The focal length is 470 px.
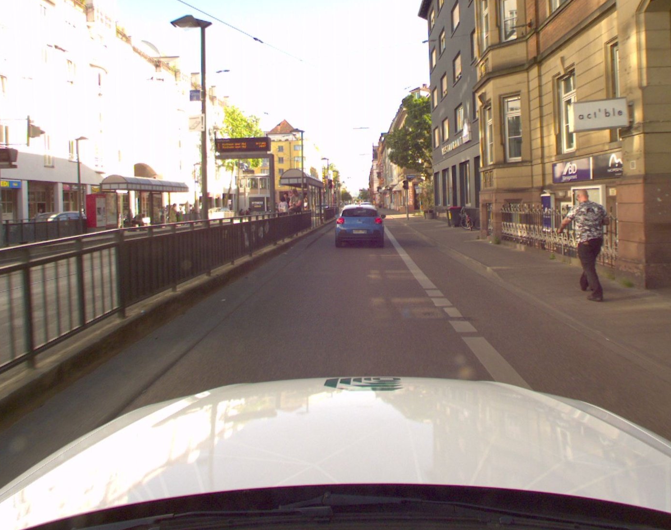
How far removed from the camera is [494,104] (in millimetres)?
14536

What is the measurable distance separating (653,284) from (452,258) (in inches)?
229

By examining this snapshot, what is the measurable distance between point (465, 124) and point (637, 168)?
1548 centimetres

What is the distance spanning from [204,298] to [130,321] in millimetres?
2267

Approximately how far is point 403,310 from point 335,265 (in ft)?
15.4

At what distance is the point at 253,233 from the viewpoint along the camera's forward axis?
11233mm

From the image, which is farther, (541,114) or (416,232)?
(416,232)

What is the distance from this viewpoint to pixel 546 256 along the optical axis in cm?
1134

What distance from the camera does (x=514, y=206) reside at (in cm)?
1466

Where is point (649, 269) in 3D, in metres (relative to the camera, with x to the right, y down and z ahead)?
(5.11, 0.06, 7.44)

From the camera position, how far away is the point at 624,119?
24.4ft

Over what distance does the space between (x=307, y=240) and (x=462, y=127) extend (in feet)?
37.8

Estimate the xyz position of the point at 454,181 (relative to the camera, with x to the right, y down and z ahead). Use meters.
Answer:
(6.98, -4.84, 26.59)

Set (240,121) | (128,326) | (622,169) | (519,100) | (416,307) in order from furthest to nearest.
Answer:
(240,121), (519,100), (622,169), (416,307), (128,326)

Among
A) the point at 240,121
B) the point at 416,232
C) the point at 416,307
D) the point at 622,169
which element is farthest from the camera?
the point at 240,121

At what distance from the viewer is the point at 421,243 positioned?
17181 mm

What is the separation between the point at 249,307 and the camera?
7218 mm

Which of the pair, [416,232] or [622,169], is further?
[416,232]

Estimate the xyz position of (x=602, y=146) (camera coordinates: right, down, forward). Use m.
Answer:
(6.04, -2.62, 10.00)

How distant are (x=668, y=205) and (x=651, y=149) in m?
0.95

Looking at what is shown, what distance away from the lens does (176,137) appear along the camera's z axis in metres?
50.5

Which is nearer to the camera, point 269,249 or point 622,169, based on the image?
point 622,169

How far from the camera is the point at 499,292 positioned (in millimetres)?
8207
